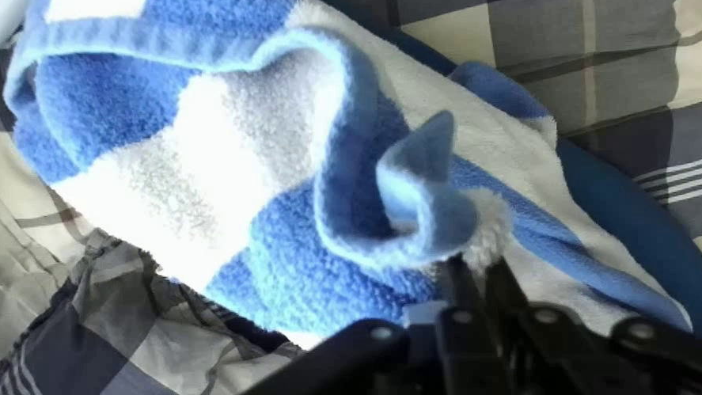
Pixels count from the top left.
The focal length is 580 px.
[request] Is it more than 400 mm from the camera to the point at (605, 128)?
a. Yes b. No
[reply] a. Yes
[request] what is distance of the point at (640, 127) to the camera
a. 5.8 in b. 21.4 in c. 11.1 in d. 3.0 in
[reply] b. 21.4 in
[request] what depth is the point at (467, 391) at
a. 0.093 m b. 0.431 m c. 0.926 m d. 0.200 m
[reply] a. 0.093 m
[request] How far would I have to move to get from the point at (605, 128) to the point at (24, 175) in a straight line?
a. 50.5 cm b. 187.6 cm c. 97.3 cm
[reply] a. 50.5 cm
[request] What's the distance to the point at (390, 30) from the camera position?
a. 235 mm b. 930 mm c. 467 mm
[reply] c. 467 mm
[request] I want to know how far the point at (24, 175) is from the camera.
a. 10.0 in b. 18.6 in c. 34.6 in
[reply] b. 18.6 in
